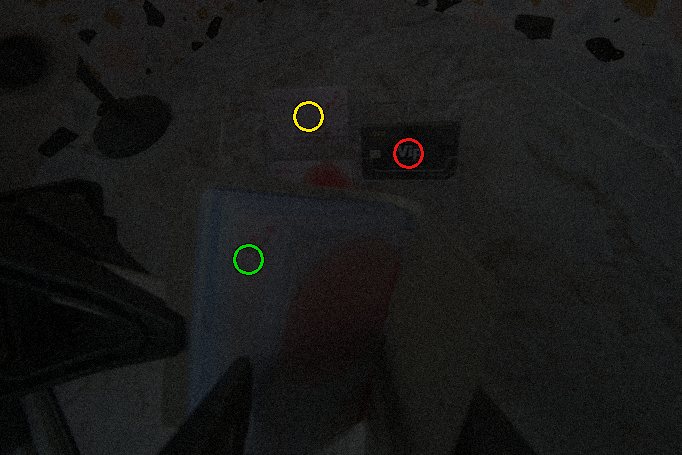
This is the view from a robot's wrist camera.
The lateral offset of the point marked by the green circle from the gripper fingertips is 3.3 cm left.
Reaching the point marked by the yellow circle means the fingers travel 4.2 cm left, 1.6 cm up and 25.6 cm forward.
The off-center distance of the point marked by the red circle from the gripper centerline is 5.8 cm right.
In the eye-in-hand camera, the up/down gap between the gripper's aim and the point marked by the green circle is 2.7 cm up.
